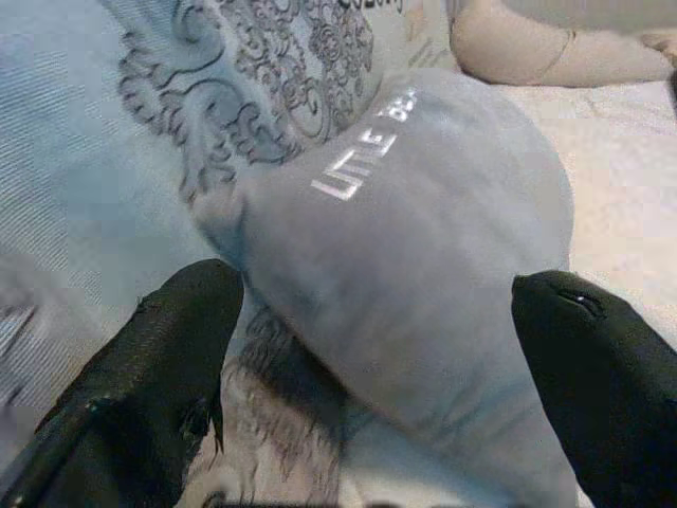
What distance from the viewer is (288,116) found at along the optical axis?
29.8 centimetres

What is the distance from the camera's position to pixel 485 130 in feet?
1.062

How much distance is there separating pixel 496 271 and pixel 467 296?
0.086 feet

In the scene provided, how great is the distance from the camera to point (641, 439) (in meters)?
0.063

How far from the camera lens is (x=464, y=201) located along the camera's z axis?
257 mm

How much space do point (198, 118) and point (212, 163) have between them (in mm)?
24

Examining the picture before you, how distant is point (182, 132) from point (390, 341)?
0.147 m

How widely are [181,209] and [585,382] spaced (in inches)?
7.22

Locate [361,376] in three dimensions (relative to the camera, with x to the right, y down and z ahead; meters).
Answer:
(0.011, 0.069, 0.245)

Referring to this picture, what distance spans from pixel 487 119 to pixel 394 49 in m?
0.269

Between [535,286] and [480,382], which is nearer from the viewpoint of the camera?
[535,286]

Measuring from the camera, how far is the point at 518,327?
0.100m

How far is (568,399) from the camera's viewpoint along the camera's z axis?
8.0cm

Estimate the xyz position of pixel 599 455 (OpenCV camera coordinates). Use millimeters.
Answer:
(43, 34, 72)

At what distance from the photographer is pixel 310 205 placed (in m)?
0.224

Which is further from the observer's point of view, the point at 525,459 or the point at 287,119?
the point at 287,119

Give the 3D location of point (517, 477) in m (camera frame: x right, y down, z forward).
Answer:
(0.103, 0.132, 0.252)

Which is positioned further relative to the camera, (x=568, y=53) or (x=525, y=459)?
(x=568, y=53)

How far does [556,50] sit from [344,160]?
1036 millimetres

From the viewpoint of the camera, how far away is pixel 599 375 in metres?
0.072

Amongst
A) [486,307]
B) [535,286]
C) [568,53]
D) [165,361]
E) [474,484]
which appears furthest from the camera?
[568,53]

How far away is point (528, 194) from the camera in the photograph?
0.299m

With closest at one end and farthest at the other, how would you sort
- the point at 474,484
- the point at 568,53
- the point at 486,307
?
the point at 486,307
the point at 474,484
the point at 568,53
